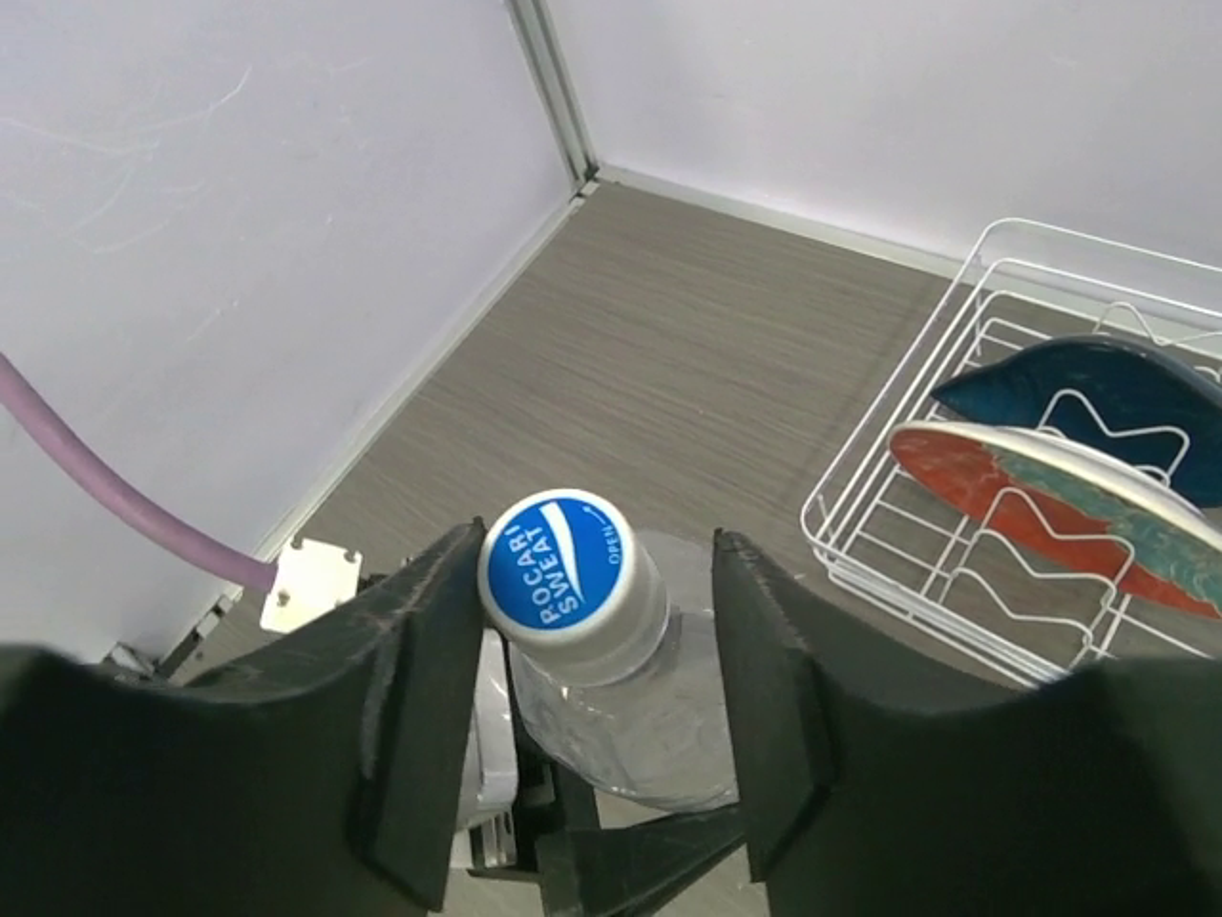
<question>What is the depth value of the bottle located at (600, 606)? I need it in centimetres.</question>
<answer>12.5</answer>
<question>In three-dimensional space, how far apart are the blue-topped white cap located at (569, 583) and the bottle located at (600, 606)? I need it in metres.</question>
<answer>0.007</answer>
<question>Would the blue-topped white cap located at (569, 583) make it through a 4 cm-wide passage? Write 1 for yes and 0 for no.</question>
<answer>1</answer>
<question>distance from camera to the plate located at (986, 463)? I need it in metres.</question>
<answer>0.459</answer>
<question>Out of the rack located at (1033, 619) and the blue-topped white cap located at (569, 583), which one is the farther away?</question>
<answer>rack</answer>
